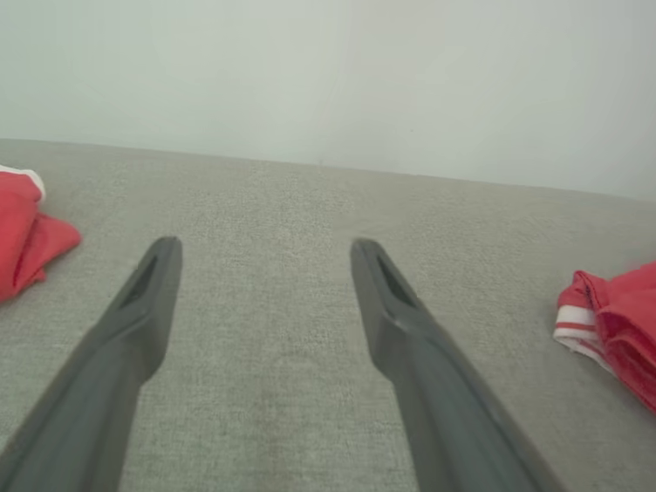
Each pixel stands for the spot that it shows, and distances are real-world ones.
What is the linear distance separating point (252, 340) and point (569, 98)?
595mm

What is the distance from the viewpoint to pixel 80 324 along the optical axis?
0.194 metres

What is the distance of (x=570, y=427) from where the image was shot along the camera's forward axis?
0.709 feet

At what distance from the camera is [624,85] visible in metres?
0.620

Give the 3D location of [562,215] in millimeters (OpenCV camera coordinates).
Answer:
(202, -28, 410)

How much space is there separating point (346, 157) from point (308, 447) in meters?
0.471

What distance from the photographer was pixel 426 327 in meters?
0.084

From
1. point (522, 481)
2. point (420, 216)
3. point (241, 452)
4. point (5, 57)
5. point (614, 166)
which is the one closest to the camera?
point (522, 481)

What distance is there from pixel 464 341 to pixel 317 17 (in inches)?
16.26

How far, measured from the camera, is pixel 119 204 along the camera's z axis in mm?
280

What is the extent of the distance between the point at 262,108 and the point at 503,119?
1.083ft

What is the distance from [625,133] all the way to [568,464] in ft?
2.028

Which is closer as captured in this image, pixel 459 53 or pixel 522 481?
pixel 522 481

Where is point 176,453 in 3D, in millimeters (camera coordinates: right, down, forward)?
(-59, 81, 163)

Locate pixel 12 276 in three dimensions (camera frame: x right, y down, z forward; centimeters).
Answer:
(-15.5, 1.6, 18.6)

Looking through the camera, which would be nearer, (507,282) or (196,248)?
(196,248)

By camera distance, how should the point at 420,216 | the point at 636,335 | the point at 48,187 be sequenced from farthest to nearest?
the point at 420,216, the point at 48,187, the point at 636,335

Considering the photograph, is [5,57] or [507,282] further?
[5,57]

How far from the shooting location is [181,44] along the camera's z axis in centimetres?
47.2

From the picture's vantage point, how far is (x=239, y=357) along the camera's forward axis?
200mm

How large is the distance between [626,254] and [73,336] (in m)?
0.389

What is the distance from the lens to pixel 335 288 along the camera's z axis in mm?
251

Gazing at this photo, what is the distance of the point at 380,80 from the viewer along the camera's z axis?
1.800 ft
